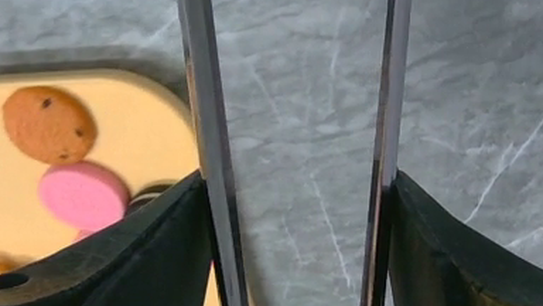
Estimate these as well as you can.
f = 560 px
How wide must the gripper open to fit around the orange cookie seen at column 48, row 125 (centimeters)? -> 4.3 centimetres
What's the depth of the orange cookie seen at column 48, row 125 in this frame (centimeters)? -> 24.7 centimetres
